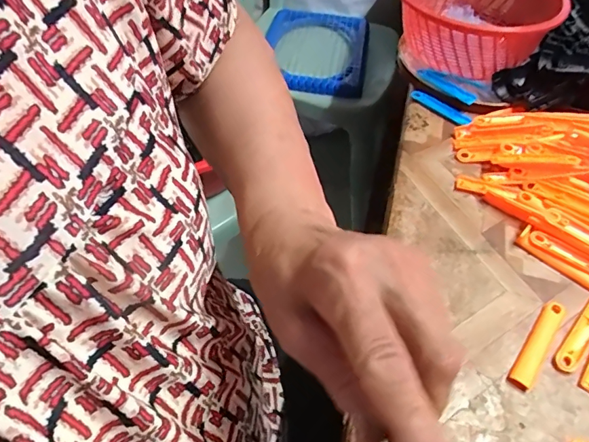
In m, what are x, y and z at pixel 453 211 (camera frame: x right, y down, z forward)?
(0.141, -0.009, 0.388)

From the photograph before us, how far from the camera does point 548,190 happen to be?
382 millimetres

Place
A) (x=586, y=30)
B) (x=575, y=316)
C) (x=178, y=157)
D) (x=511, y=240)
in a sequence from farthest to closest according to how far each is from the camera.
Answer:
(x=586, y=30), (x=511, y=240), (x=575, y=316), (x=178, y=157)

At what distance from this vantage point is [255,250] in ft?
0.779

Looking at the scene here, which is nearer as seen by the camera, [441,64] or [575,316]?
[575,316]

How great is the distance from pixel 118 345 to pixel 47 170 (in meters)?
0.076

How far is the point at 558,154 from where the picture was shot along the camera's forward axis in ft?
1.315

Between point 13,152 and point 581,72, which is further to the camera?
point 581,72

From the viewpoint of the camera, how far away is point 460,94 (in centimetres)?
46.4

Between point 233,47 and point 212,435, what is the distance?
0.862 ft

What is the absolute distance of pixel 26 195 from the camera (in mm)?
165

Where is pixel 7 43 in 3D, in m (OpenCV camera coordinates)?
(-0.101, -0.063, 0.165)

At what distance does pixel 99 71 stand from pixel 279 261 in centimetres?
11.5

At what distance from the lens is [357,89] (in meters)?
1.000

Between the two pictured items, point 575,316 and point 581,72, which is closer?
point 575,316

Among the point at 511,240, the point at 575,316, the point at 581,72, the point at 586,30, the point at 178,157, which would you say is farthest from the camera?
the point at 586,30

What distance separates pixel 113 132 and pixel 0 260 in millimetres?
70

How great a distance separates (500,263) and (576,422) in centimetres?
12.4

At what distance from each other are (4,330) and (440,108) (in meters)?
0.437

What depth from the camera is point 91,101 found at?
19.3 centimetres

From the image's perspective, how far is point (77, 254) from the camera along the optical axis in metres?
0.178

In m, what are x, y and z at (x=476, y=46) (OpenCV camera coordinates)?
(0.185, -0.177, 0.443)

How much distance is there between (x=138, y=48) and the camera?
0.229 meters
